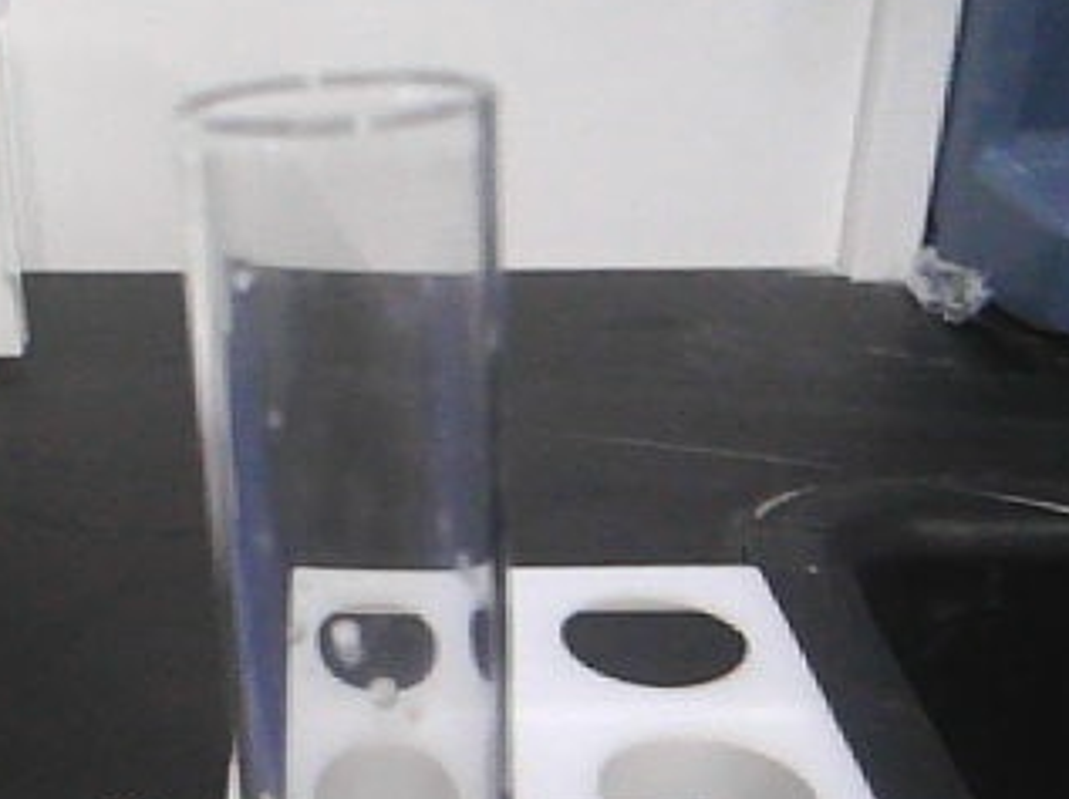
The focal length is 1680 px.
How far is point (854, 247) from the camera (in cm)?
60.6
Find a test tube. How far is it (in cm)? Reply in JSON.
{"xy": [338, 190], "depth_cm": 9.3}
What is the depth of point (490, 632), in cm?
10.4
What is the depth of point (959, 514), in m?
0.446
